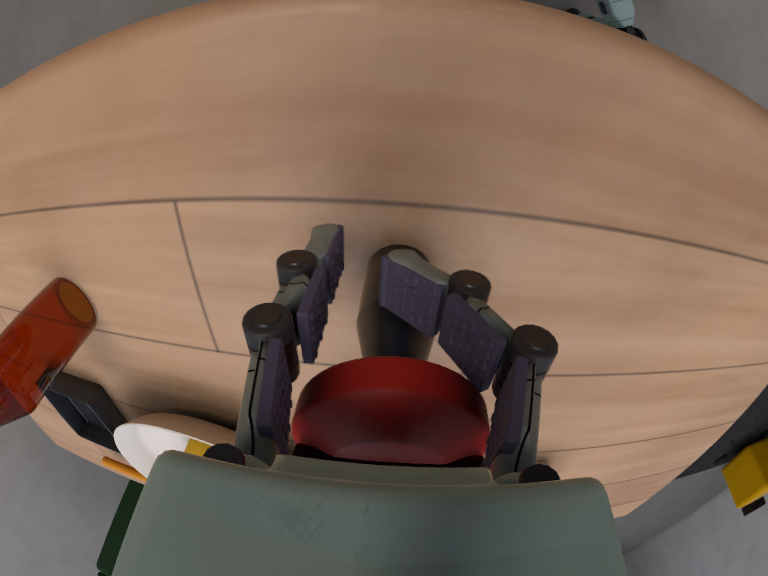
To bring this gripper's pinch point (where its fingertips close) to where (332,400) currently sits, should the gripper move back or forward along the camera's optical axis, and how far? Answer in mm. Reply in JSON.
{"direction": "back", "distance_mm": 48}

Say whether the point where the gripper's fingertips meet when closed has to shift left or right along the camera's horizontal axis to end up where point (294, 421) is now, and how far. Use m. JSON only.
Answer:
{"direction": "left", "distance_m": 0.031}

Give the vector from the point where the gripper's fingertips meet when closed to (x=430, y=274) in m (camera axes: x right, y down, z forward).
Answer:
(0.013, 0.002, -0.021)

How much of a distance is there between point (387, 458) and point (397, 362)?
3.0cm

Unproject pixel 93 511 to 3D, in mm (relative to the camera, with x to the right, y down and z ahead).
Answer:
(-2836, 2182, 2120)

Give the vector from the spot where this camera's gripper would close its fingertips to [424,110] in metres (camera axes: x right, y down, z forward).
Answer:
(0.015, -0.072, 0.003)

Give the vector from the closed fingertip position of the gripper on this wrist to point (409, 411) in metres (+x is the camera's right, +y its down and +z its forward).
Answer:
(0.004, 0.039, -0.050)

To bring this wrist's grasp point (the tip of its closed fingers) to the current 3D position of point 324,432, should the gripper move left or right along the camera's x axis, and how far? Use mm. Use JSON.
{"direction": "left", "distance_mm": 20}

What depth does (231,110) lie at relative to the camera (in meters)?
0.144

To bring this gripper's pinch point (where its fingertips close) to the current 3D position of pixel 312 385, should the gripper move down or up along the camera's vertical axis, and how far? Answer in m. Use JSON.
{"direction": "down", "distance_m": 0.035}

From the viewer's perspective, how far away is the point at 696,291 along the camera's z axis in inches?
7.28

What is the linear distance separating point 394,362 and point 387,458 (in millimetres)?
30

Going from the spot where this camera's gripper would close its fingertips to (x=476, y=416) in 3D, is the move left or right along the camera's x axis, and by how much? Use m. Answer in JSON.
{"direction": "right", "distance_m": 0.023}

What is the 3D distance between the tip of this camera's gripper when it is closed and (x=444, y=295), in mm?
30

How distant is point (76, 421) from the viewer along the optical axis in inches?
13.58

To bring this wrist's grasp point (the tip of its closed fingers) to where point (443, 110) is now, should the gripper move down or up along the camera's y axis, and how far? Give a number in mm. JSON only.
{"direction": "up", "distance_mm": 73}

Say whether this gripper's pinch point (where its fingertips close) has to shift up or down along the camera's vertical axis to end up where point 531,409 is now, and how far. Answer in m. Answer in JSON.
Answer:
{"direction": "down", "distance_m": 0.035}

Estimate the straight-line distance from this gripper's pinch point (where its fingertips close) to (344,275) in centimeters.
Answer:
6.2

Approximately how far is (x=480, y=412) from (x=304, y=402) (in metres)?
0.052

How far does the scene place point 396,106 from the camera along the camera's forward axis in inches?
5.60
